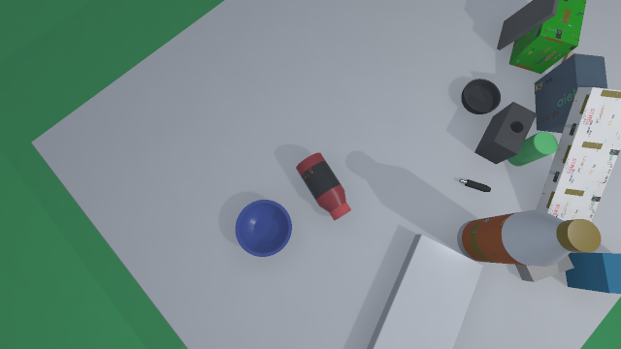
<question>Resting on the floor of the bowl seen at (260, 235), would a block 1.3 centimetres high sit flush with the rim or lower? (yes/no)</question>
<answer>yes</answer>
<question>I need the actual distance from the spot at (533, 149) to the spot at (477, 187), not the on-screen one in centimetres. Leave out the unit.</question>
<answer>8.7</answer>
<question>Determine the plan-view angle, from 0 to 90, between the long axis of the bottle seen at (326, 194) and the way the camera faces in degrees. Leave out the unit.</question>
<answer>31</answer>
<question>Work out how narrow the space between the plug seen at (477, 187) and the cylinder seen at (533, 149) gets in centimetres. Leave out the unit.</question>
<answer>5.7</answer>
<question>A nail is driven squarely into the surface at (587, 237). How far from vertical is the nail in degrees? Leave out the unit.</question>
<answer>0</answer>
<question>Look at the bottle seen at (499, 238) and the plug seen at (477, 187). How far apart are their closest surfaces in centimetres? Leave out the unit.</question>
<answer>4.5</answer>
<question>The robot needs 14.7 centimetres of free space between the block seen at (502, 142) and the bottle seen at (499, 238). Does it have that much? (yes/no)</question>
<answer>no</answer>
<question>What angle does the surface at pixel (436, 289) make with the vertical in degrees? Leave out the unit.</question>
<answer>90</answer>
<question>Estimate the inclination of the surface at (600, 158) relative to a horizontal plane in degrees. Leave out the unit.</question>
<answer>30</answer>
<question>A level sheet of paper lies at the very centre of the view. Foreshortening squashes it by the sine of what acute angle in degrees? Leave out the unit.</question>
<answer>76</answer>
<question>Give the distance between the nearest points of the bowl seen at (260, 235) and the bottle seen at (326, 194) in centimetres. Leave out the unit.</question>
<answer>4.4</answer>
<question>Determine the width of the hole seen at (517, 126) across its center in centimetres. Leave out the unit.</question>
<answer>1.9</answer>
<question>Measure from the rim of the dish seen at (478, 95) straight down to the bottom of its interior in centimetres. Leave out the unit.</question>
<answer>1.4</answer>
